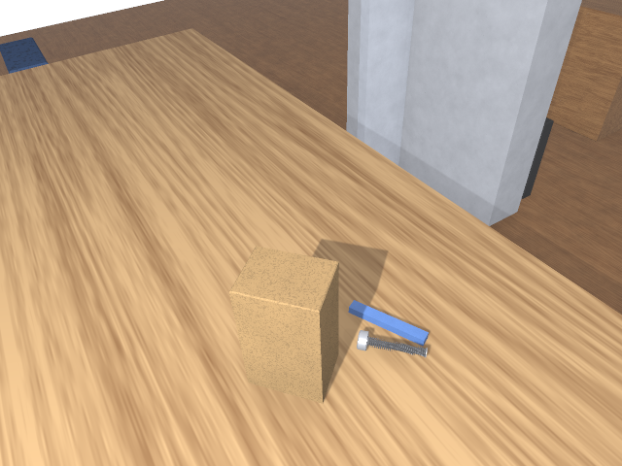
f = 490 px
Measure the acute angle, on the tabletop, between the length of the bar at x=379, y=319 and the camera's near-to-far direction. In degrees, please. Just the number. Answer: 56
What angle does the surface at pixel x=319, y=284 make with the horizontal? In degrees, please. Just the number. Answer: 0
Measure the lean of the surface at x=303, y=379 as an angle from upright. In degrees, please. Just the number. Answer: 0
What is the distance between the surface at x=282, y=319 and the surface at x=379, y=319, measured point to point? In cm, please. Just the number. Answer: 12
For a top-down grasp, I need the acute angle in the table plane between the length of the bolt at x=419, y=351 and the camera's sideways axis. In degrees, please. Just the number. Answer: 14
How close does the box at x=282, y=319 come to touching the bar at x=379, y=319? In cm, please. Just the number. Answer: 4
